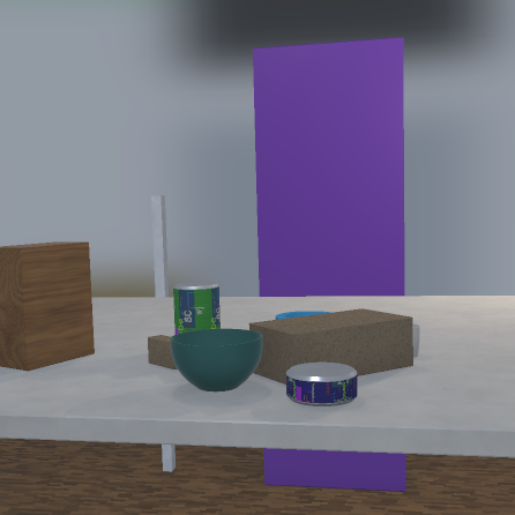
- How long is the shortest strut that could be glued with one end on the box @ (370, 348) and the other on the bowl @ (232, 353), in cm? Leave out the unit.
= 1.5
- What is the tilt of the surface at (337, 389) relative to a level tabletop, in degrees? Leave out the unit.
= 90
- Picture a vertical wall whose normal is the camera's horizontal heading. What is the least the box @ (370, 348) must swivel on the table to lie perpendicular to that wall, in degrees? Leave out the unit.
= 58
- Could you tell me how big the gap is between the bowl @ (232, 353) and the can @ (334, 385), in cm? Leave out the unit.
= 4.5
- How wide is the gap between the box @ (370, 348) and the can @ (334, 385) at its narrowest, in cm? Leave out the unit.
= 1.3
